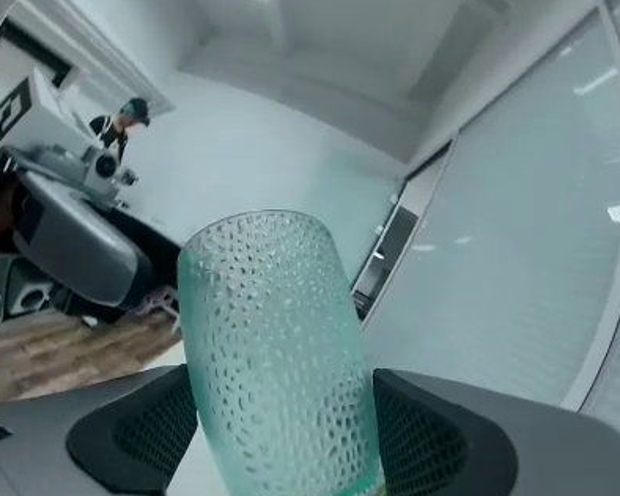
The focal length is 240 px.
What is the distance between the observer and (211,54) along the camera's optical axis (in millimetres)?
2433

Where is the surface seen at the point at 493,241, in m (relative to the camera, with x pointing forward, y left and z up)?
(0.637, -0.559, 0.020)

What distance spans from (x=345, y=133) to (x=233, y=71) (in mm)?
1597

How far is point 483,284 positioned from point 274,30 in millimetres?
3009

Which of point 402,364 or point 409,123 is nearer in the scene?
point 402,364

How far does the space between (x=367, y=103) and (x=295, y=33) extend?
1228mm

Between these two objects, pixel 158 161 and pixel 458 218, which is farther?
pixel 158 161

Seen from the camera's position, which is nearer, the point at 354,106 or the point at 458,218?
the point at 458,218

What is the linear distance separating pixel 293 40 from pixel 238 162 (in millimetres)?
1715

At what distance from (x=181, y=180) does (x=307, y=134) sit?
146.3cm

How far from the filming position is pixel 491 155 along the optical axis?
2.806ft

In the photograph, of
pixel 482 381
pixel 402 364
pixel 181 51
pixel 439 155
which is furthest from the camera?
pixel 181 51

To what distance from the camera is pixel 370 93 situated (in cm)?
241.4

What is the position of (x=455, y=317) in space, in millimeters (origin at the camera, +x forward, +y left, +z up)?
(642, -435, -202)

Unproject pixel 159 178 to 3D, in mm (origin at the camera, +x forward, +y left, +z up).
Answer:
(2341, 1707, 809)

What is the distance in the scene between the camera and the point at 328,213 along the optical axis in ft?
7.570

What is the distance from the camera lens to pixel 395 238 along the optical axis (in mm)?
2401

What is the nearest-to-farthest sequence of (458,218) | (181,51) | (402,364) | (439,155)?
(402,364) → (458,218) → (439,155) → (181,51)

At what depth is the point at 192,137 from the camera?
7.751 ft

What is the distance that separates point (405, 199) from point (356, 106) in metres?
1.149

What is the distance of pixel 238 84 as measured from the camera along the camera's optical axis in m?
2.401

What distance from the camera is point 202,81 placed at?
7.885 ft

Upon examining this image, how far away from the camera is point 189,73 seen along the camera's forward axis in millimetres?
2411
